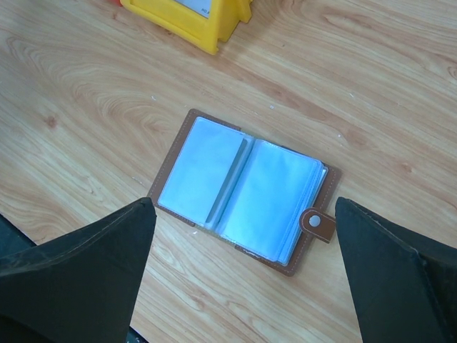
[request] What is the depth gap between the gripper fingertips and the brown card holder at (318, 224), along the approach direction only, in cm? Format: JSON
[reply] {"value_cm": 4.2}
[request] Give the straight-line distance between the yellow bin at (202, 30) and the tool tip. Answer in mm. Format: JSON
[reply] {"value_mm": 197}
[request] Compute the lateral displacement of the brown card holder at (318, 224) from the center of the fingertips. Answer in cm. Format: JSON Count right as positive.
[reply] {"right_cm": 6.5}
